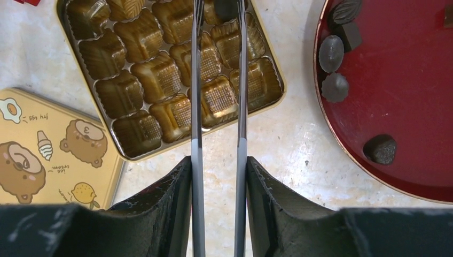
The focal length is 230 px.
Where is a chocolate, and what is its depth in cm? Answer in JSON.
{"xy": [332, 46], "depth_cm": 23.3}
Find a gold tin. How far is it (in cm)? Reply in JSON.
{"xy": [127, 35], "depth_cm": 23.8}
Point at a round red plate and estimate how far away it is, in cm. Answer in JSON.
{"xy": [397, 69], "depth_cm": 24.7}
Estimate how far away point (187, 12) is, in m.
0.239
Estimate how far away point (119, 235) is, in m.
0.047
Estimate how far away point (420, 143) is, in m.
0.253
